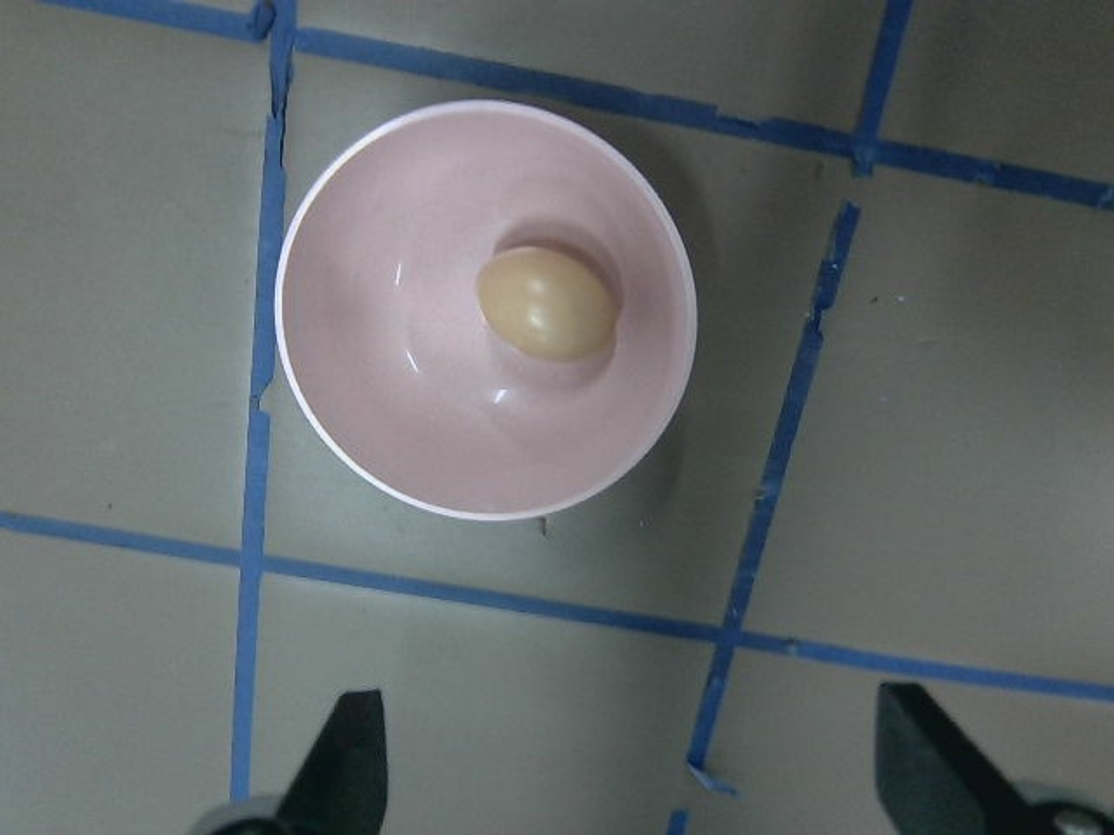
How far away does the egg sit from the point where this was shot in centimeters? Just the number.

31.5

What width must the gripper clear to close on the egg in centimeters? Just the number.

5.7

